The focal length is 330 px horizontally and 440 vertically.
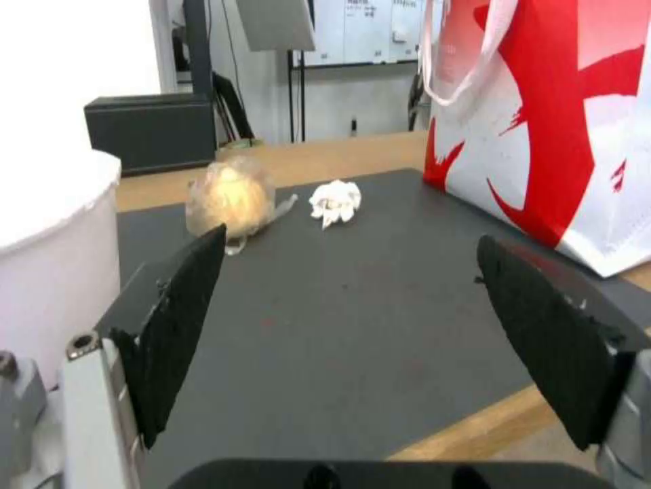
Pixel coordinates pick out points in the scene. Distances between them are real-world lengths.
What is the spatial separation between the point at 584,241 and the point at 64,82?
0.840 meters

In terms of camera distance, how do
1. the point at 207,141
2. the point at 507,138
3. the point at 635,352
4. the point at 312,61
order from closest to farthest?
the point at 635,352
the point at 507,138
the point at 207,141
the point at 312,61

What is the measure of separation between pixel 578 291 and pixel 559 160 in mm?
290

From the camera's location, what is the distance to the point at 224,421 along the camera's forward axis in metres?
0.196

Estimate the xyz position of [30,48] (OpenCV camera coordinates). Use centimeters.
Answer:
(-53.3, -26.8, 59.0)

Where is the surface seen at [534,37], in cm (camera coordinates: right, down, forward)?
(19.3, -14.4, 29.9)

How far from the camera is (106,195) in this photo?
0.227 meters

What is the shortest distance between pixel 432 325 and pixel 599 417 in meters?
0.191

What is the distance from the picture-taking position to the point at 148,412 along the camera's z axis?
0.078 meters

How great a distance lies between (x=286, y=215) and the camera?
1.397ft

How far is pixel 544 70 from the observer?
0.988 ft

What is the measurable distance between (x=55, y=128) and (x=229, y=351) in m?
0.648

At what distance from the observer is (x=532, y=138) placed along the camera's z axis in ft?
1.081

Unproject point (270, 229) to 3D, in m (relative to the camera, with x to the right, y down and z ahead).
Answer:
(-0.065, -0.016, 0.397)

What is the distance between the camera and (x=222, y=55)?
2699 mm

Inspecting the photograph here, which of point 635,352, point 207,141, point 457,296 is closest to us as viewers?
point 635,352

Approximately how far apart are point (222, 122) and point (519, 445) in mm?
2706

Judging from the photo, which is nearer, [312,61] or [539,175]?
[539,175]

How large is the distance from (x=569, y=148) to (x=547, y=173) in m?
0.027

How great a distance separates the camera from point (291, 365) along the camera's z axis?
0.757ft

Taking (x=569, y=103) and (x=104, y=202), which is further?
(x=569, y=103)

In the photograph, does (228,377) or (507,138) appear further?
(507,138)

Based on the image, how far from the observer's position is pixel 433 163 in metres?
0.500
